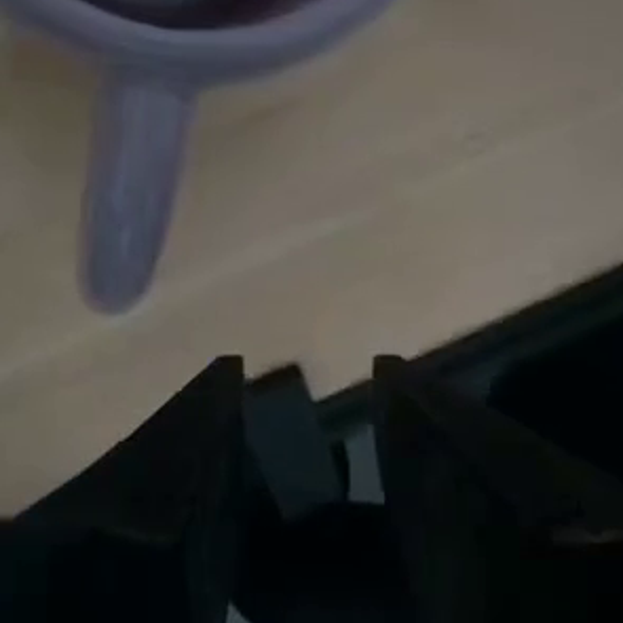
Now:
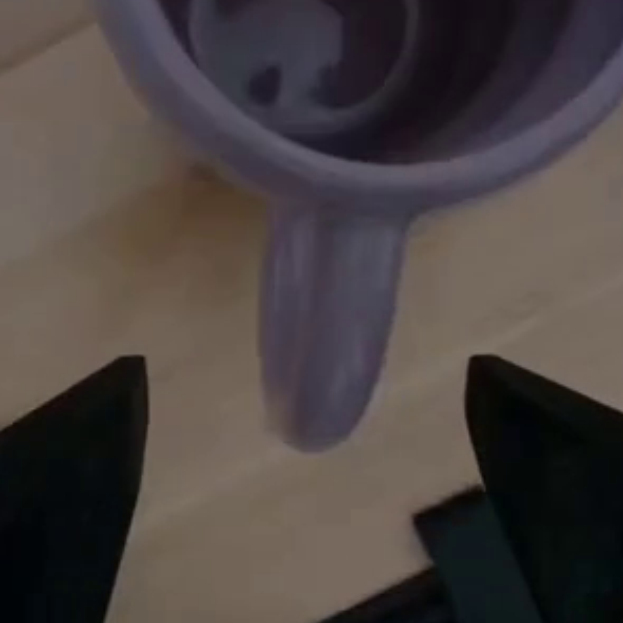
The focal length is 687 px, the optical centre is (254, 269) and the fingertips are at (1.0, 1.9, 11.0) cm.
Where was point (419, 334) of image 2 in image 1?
[244, 214]
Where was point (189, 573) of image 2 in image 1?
[9, 436]
